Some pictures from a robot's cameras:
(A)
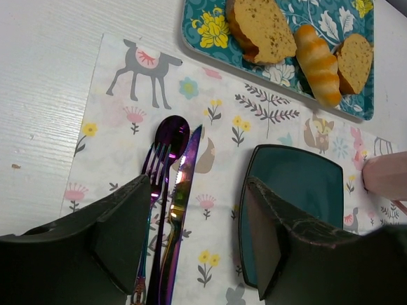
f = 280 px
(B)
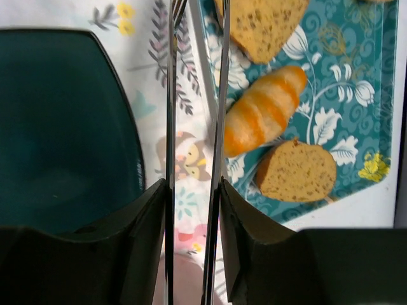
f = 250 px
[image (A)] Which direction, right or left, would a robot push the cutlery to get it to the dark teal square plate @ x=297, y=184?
Right
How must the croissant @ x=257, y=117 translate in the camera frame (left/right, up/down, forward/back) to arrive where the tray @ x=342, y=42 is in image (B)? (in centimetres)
12.0 cm to the right, 10.4 cm up, 6.1 cm forward
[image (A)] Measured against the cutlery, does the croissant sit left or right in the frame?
Right
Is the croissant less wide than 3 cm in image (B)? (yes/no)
No
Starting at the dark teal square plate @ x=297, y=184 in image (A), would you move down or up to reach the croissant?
Up
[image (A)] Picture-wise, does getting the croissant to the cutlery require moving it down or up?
Down
